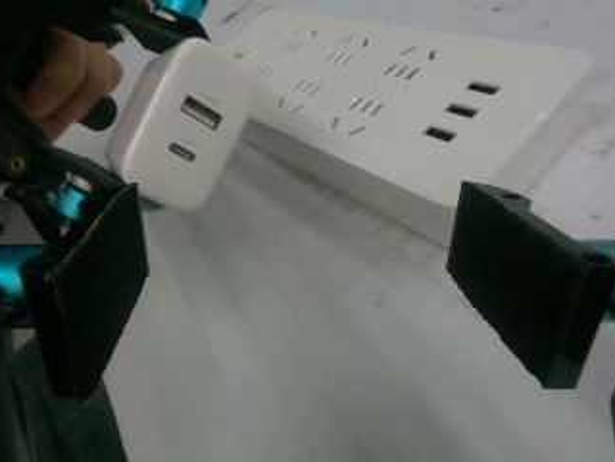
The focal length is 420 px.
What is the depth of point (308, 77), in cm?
22.6
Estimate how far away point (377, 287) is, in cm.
17.1
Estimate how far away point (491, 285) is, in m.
0.094
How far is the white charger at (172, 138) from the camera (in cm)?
12.5
